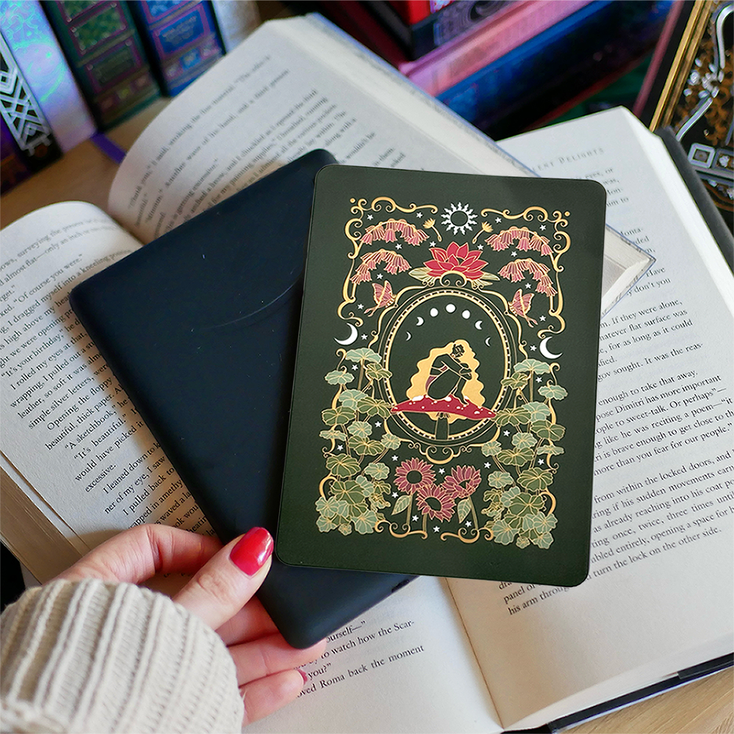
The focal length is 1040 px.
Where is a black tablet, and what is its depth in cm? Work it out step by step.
Location: (228, 371)
Opposite edges: (191, 220), (297, 646)
Size in the image = sqrt((297 - 191)^2 + (646 - 220)^2) = 439 px
True size: about 18.0 cm
Depth = focal length * true size / size in the image = 1040 * 18.0 / 439 = 42.6 cm
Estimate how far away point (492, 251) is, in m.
0.435
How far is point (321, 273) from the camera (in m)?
0.434
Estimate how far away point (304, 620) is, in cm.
40.4
